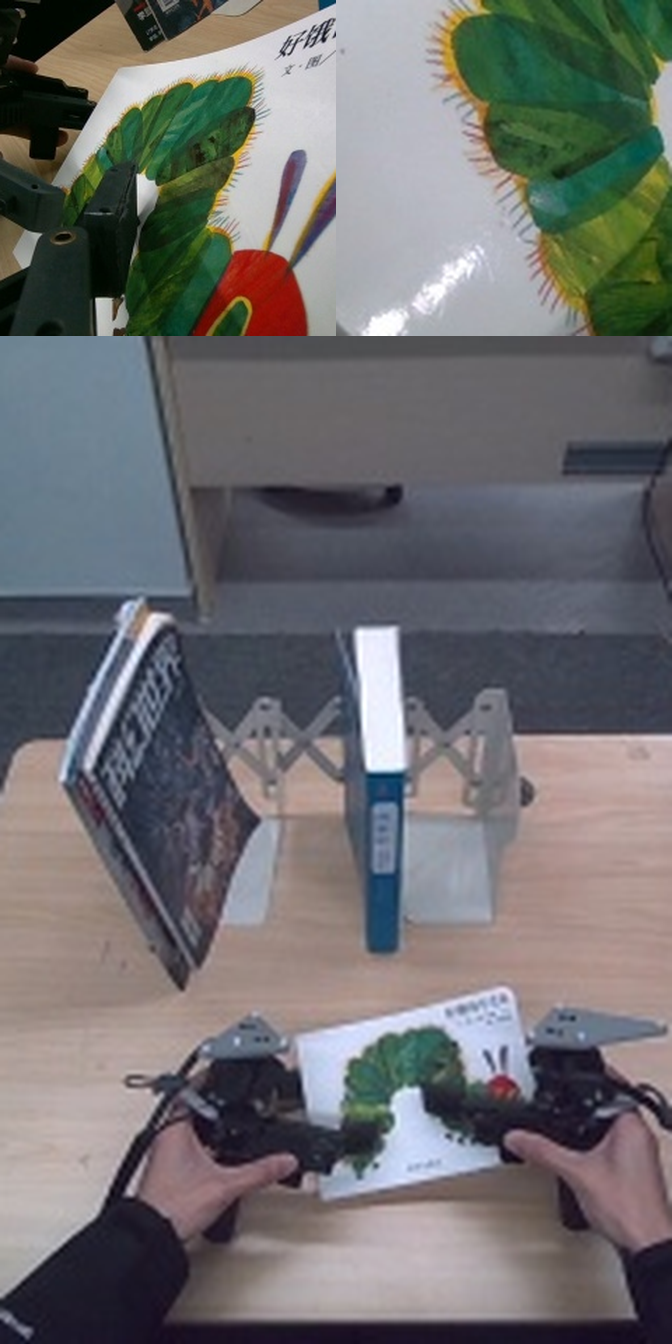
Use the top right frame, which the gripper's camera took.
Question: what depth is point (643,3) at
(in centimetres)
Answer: 10.5 cm

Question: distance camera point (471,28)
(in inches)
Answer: 3.3 in

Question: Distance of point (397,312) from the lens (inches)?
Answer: 2.7 in

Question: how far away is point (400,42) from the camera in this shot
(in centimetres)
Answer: 7.6 cm

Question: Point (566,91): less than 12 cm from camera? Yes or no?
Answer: yes

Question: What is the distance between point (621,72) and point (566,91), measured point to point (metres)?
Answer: 0.013 m

